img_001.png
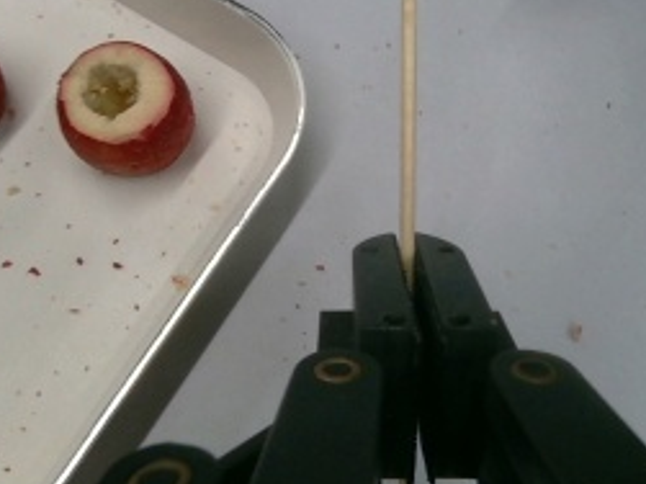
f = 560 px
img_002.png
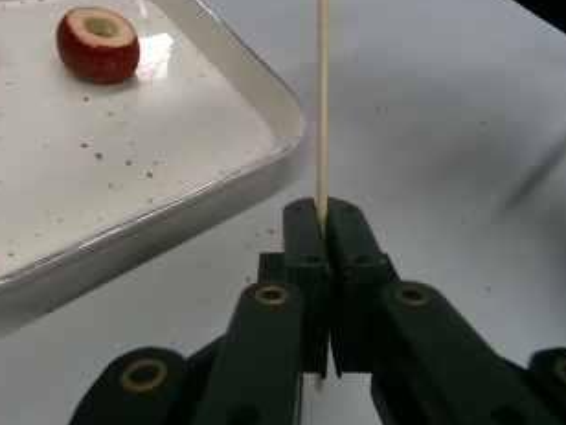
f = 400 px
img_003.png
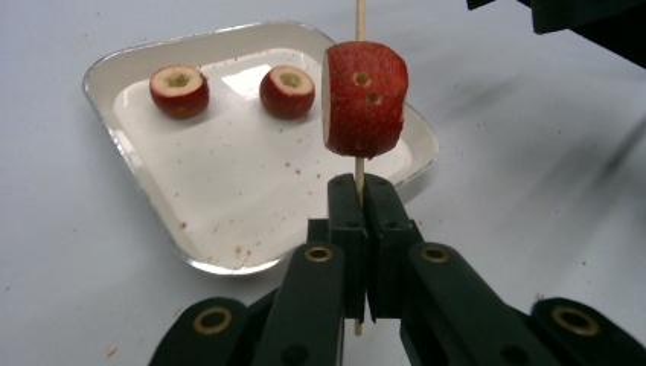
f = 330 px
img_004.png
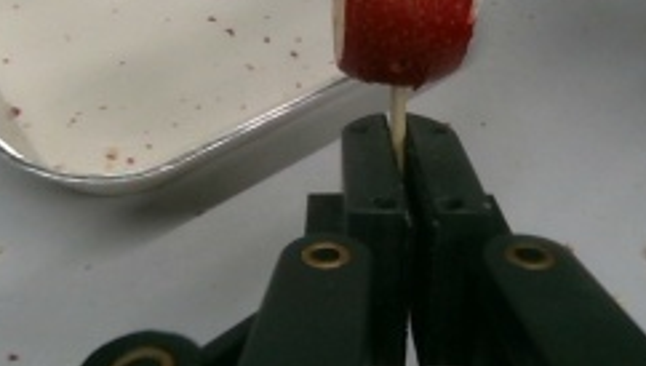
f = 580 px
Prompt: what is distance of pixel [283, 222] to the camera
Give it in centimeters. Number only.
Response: 14.3

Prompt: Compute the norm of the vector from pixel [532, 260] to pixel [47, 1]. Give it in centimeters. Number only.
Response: 15.0

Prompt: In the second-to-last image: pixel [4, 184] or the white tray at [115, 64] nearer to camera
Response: pixel [4, 184]

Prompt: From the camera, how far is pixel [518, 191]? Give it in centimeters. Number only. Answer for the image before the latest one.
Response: 20.2

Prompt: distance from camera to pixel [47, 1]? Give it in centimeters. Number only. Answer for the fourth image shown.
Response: 16.1

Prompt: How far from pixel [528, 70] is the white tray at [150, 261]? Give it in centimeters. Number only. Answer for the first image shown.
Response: 11.5

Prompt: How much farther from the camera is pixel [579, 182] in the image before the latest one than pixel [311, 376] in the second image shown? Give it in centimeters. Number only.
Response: 9.5

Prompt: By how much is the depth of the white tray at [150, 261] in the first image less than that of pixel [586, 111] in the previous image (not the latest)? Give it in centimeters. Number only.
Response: 13.7

